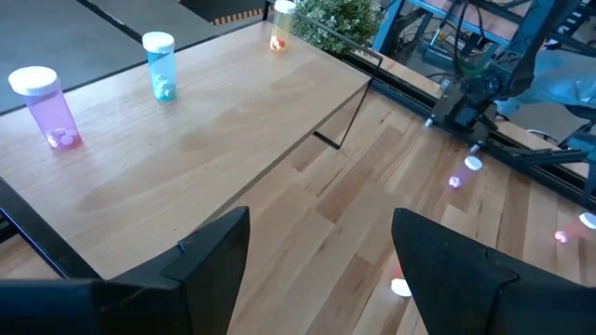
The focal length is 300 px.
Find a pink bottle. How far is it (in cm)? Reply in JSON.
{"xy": [47, 106], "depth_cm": 21.7}
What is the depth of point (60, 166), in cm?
23.5
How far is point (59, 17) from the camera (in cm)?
213.9
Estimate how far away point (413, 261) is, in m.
0.092
